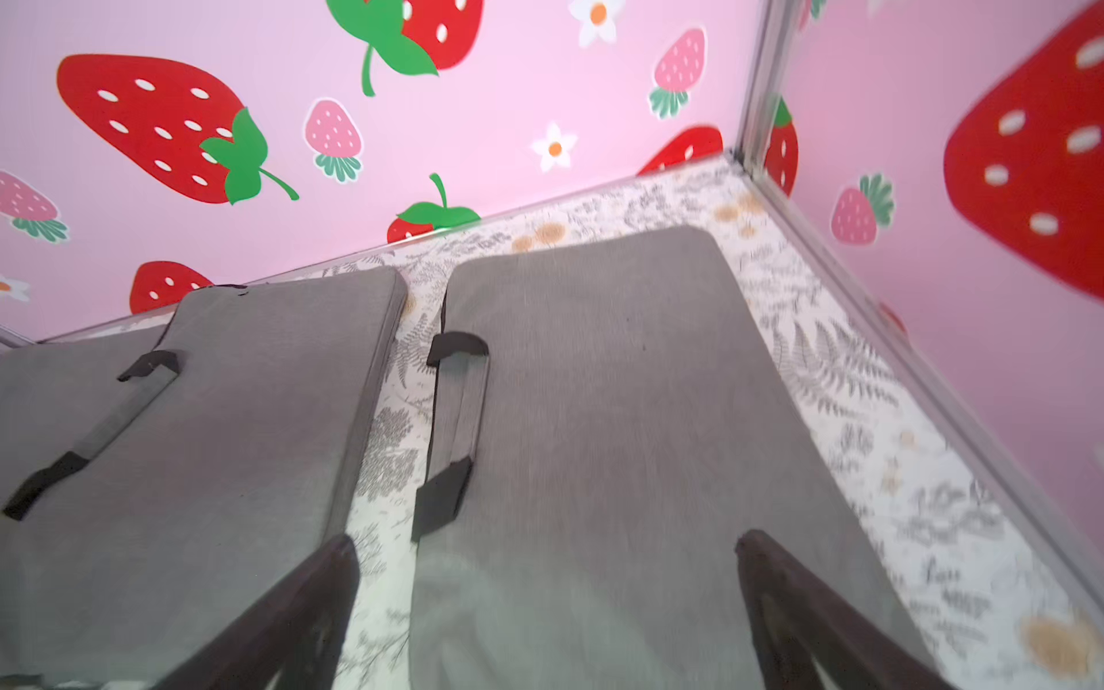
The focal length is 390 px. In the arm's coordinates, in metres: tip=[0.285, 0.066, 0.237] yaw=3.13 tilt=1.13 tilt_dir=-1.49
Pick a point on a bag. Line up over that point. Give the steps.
Bag: at (627, 418)
Spot straight below the gripper: (608, 624)
Gap right in the picture ≈ 0.027 m
Gap up in the picture ≈ 0.133 m
Picture right, in the arm's axes = (cos(yaw), sin(yaw)) = (cos(3.13), sin(3.13)) = (-1.000, 0.012)
Picture up, in the arm's axes = (-sin(yaw), cos(yaw)) = (-0.012, -1.000)
Move = gap right * picture right + gap up * picture up = 0.027 * (-1.000, 0.012) + 0.133 * (-0.012, -1.000) = (-0.029, -0.133) m
New position = tip + move = (0.285, 0.066) + (-0.029, -0.133) = (0.256, -0.067) m
Distance to move = sqrt((-0.029)^2 + (-0.133)^2) = 0.136 m
Already lined up (within 0.02 m)? 0.136 >= 0.02, so no
